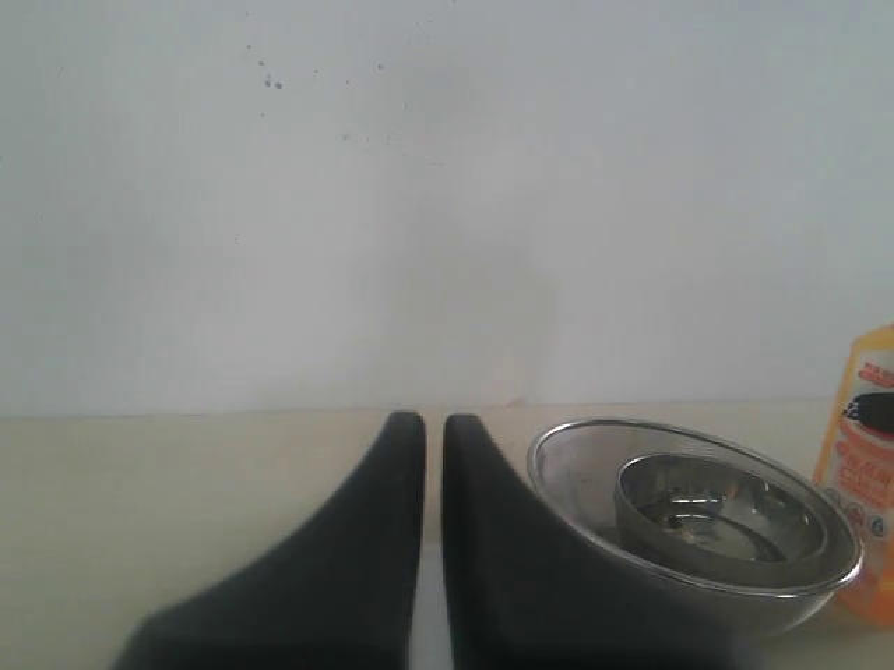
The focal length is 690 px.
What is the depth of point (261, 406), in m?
0.709
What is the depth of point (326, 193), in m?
0.651
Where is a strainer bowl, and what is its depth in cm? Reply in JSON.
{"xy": [576, 480], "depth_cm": 56.1}
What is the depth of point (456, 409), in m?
0.772
